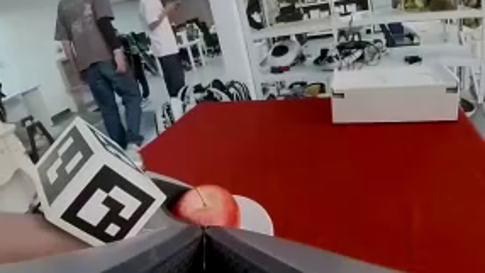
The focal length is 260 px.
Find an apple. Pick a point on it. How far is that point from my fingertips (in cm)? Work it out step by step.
Where the fingertips would meet: pixel (195, 225), depth ≈ 10.7 cm
Apple: pixel (204, 206), depth ≈ 28.7 cm
Forward = object depth − fingertip depth = 28.7 − 10.7 = 18.0 cm
Right of the fingertips ≈ -0.2 cm
Down from the fingertips ≈ 6.5 cm
Total distance = √(forward² + right² + down²) = √(18.0² + (-0.2)² + 6.5²) = 19.1 cm
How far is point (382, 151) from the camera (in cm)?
37.4
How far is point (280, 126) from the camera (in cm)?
55.5
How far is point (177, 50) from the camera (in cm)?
249.9
